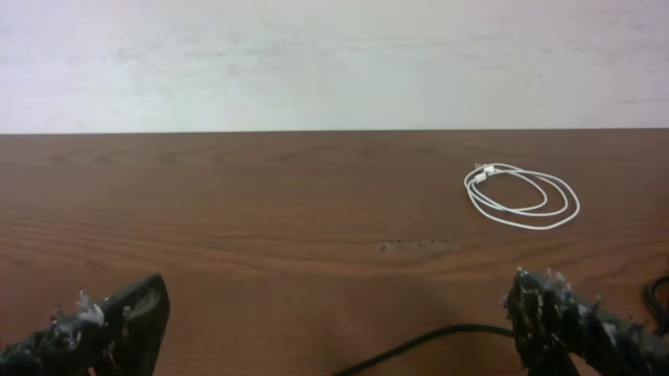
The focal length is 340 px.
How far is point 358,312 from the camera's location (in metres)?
0.289

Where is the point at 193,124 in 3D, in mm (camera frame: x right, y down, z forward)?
(-261, -117, 642)

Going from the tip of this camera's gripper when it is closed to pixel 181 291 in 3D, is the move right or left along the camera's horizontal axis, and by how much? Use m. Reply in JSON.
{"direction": "left", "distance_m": 0.141}

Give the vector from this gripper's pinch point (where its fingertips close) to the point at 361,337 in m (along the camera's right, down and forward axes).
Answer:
(0.024, 0.086, 0.174)

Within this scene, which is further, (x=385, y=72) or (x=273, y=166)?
(x=385, y=72)

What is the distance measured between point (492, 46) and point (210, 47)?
0.457 meters

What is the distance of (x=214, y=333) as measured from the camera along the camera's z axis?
278 mm

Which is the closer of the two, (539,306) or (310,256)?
(539,306)

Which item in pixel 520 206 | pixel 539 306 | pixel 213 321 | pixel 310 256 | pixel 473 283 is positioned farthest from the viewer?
pixel 520 206

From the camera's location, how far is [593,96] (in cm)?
55.5

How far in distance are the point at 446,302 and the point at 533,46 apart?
448 mm

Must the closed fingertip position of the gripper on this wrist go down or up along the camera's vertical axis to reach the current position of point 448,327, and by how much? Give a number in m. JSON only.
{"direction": "down", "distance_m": 0.079}

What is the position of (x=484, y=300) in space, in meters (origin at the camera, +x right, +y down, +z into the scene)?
(0.133, 0.099, 0.294)

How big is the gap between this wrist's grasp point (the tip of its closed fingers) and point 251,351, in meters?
0.203

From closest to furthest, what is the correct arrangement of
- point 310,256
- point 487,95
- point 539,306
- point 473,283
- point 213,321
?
1. point 539,306
2. point 213,321
3. point 473,283
4. point 310,256
5. point 487,95

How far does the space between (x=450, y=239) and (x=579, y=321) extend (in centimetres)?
30.5

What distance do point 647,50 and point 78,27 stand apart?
913 millimetres

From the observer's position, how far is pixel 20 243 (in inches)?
15.28

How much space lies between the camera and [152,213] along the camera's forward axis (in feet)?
1.400

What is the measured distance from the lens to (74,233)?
39.9 cm

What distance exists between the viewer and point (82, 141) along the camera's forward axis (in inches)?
25.08

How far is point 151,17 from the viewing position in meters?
0.549

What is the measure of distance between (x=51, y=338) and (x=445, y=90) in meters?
0.595

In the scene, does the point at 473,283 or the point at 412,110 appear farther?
the point at 412,110

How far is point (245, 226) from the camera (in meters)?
0.397

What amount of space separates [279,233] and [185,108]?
0.379 metres

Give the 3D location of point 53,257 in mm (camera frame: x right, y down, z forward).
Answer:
(-302, 77, 365)
